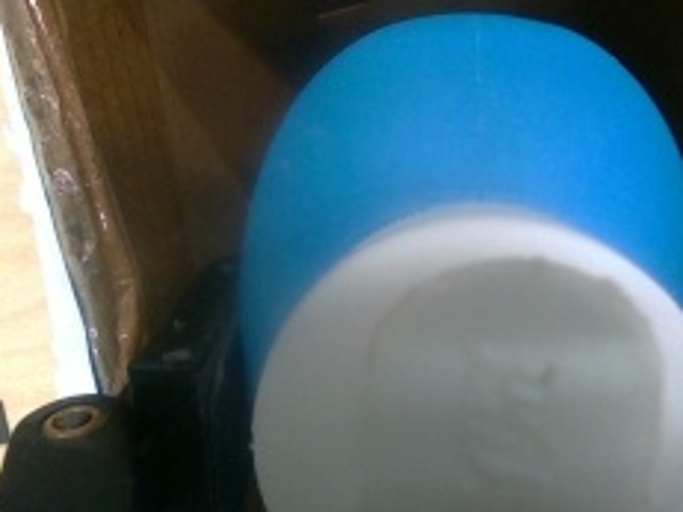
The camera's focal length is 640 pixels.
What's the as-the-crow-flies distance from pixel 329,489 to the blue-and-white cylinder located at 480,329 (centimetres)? Somewhere around 2.2 centimetres.
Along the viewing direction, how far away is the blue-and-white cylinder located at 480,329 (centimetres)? That's 5.8 centimetres.
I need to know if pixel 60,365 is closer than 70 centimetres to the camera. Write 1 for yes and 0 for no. 1
